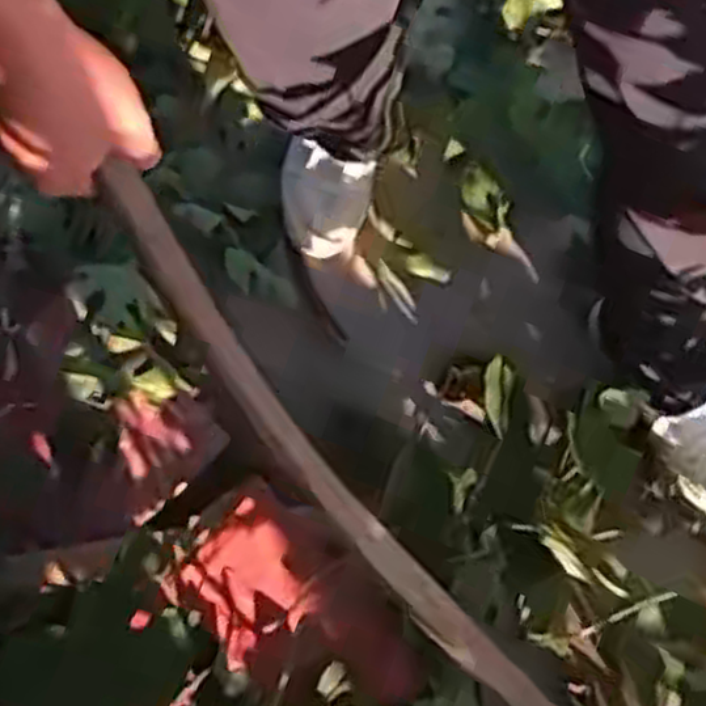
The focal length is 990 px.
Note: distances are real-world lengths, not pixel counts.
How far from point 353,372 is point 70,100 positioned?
2.249ft

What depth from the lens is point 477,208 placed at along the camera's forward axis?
117.3 cm

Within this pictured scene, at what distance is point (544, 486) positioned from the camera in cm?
113.9

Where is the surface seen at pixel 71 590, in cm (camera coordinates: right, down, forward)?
(-29.6, 24.9, 105.4)

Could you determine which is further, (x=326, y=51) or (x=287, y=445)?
(x=326, y=51)

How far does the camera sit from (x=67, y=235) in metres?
1.261

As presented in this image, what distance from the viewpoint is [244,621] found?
3.449ft

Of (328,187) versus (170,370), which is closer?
(170,370)

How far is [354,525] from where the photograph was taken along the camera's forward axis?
1.865ft

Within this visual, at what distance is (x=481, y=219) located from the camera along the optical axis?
117.0 centimetres

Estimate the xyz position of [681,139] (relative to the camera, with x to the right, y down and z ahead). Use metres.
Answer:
(0.221, -0.144, 0.663)

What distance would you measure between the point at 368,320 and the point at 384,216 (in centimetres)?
13.3

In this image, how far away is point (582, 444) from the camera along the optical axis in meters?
1.033

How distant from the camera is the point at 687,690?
1.051 m

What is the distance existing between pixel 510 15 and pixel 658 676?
792 millimetres

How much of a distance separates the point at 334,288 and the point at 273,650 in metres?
0.429

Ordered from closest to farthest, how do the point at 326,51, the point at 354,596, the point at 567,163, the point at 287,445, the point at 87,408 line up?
the point at 287,445 → the point at 326,51 → the point at 354,596 → the point at 87,408 → the point at 567,163

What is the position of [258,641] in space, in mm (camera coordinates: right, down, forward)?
(-99, 303, 1047)

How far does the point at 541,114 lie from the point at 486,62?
3.72 inches

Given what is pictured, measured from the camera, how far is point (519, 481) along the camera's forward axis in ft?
3.740

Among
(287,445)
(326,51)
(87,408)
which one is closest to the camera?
(287,445)

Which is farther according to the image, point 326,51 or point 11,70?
point 326,51

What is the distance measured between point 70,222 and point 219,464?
0.395 m
